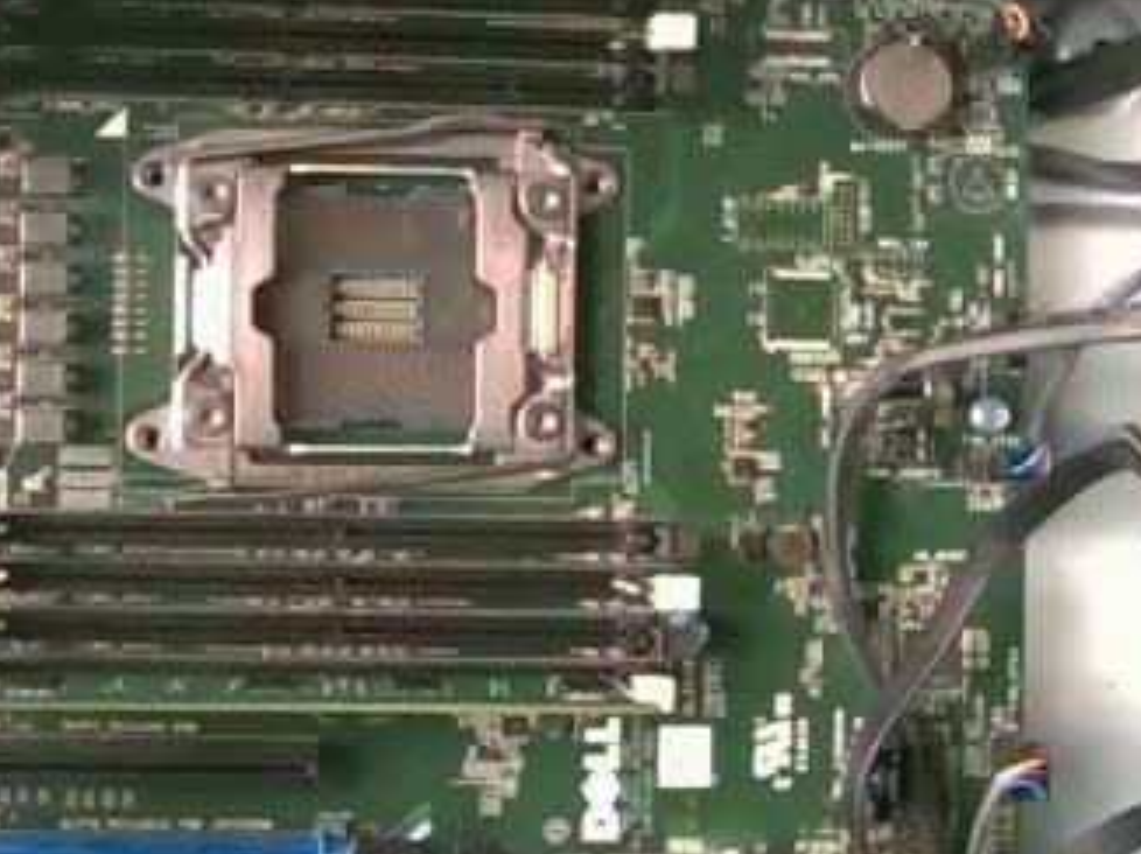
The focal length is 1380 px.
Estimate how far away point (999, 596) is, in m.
0.303
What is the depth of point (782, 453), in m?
0.303
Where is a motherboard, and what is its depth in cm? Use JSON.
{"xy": [285, 334], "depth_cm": 29.6}
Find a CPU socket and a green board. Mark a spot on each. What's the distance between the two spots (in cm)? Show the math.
CPU socket: pixel (369, 281), depth ≈ 29.8 cm
Green board: pixel (782, 246), depth ≈ 30.4 cm
Difference in the image plane ≈ 9.2 cm
Depth difference = 30.4 − 29.8 = 0.6 cm
Straight-line distance = √(difference in the image plane² + depth difference²) = √(9.2² + 0.6²) = 9.2 cm
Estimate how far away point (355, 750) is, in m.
0.298
